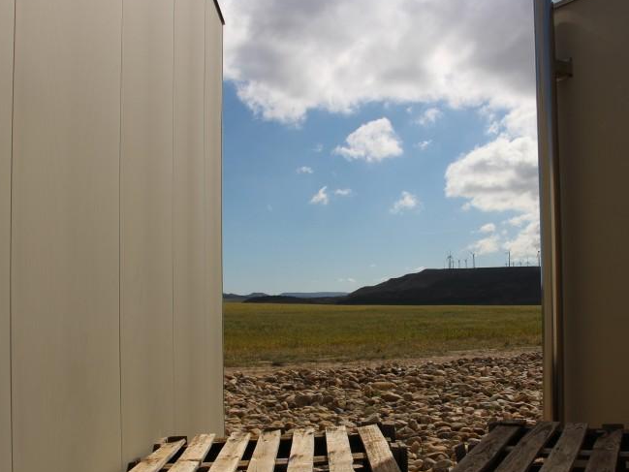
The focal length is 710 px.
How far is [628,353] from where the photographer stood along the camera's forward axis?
5.83 metres

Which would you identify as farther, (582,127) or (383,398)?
(383,398)

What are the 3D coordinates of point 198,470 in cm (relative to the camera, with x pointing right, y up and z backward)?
(-57, -116, -350)

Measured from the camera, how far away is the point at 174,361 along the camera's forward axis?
4973mm

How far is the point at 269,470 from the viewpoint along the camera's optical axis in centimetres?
316

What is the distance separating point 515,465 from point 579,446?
561 millimetres

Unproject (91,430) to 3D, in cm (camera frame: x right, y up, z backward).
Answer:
(-98, -86, -319)

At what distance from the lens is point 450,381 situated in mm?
14299

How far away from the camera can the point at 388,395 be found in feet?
41.8

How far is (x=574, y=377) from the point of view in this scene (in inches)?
247

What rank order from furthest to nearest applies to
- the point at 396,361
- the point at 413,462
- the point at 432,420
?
the point at 396,361, the point at 432,420, the point at 413,462

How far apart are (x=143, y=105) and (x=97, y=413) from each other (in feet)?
6.14

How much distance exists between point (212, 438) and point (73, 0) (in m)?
2.36

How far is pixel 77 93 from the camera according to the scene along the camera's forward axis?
10.5 feet

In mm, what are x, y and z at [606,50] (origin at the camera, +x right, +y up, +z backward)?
(2600, 1652, -6178)

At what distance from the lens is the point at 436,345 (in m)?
29.1

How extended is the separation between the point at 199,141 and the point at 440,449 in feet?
14.6

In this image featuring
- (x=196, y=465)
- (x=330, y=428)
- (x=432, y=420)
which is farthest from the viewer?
(x=432, y=420)

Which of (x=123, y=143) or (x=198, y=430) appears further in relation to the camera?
(x=198, y=430)

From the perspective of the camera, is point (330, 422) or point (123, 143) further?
point (330, 422)

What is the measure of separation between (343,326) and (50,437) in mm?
43777

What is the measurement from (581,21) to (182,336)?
4.50m

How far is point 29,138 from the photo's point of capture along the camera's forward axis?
2.67 m
